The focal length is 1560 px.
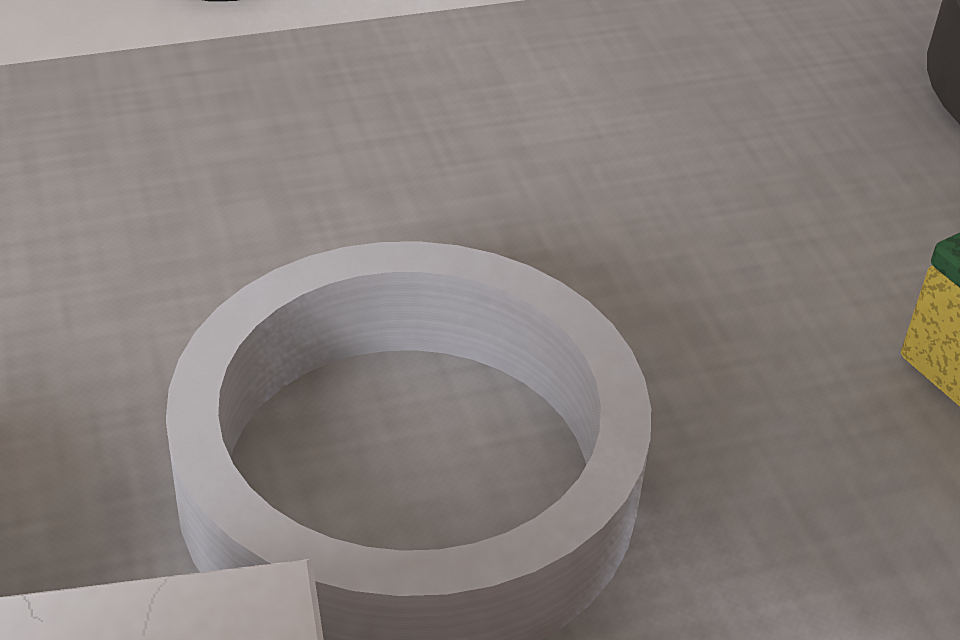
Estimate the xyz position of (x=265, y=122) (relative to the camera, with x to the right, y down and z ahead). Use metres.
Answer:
(-0.057, -0.052, 0.414)

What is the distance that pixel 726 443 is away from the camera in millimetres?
339

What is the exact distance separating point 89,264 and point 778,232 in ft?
0.556

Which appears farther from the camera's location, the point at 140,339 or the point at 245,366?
the point at 140,339

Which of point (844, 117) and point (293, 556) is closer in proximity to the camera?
point (293, 556)

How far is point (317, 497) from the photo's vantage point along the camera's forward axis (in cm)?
32.2

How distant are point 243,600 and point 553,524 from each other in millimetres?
70

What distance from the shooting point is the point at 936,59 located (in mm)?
432

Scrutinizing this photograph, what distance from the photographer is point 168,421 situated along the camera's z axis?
30.3 cm

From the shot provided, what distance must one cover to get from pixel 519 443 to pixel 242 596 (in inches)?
4.20

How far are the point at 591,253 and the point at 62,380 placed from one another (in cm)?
12.9

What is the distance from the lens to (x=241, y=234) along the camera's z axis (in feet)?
1.250

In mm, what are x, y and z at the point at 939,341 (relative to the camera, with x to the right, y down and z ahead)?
(102, 5, 345)

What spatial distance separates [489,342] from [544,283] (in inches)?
0.79

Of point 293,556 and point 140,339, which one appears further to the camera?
point 140,339

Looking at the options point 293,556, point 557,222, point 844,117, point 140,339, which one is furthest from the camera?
point 844,117

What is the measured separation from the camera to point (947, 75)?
0.424 m

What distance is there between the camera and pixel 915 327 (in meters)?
0.351

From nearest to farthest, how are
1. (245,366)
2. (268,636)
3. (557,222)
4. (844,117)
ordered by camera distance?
(268,636)
(245,366)
(557,222)
(844,117)

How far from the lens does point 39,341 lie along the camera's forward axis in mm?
351

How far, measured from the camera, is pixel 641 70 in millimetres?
440

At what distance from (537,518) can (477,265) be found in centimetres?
7.1

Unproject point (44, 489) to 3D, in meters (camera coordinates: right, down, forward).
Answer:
(-0.089, 0.035, 0.320)
